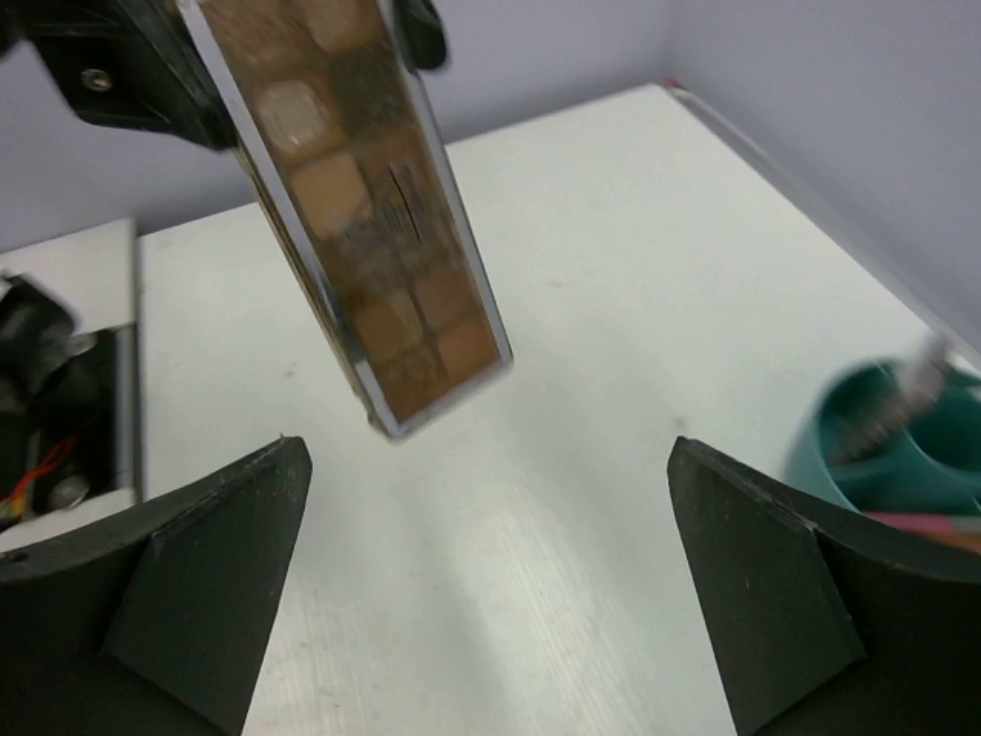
In which direction, rightward or leftward from the camera, would a sideways sweep of the teal divided cup bring it into contact with the long brown eyeshadow palette? Answer: leftward
Suppose the teal divided cup was the goal and the gripper had been traveling to the right as the camera sees it. Has it overshot or stopped short? Answer: stopped short
For a person standing where the camera is and facing the same way, which hand, left or right, is farther from the long brown eyeshadow palette? Answer: right
Dragging both straight at the camera, does the long brown eyeshadow palette reach it before the teal divided cup? Answer: yes
Would the long brown eyeshadow palette need a longer hook than the teal divided cup to pull it in to the camera? Answer: no
